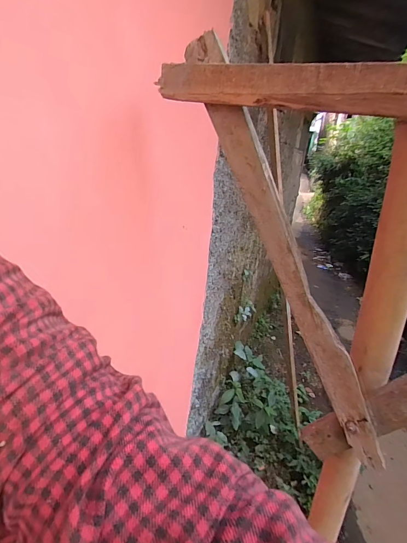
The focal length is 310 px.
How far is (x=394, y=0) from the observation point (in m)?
1.37

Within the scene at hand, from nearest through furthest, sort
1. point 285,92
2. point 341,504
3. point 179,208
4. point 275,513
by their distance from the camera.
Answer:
1. point 275,513
2. point 285,92
3. point 341,504
4. point 179,208

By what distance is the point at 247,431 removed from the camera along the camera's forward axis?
65.87 inches

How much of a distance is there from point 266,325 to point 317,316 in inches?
93.00

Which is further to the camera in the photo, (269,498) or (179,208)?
(179,208)

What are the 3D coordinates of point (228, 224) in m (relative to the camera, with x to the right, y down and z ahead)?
(0.096, -0.177, 1.185)

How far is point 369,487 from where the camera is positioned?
5.319 feet

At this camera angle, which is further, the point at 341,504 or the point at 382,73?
the point at 341,504

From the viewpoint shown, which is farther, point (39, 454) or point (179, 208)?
point (179, 208)

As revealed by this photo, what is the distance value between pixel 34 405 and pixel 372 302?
40.6 cm

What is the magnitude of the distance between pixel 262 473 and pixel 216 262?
43.70 inches

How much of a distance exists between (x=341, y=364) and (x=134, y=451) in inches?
14.47

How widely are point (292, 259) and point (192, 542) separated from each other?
1.176 feet

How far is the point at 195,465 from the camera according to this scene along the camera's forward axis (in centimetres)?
14.6

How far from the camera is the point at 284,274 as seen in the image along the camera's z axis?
1.446ft

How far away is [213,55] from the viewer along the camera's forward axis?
16.40 inches

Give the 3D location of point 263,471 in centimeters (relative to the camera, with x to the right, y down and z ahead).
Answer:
(29.4, 98.3, 154.3)

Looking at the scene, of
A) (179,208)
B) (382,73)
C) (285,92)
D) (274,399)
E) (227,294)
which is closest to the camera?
(382,73)

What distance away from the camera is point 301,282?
43.2cm

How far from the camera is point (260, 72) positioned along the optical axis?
0.36m

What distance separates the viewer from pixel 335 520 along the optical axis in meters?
0.57

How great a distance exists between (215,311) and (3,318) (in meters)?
1.16

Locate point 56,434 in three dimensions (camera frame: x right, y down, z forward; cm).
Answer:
(-6.6, 7.3, 14.1)
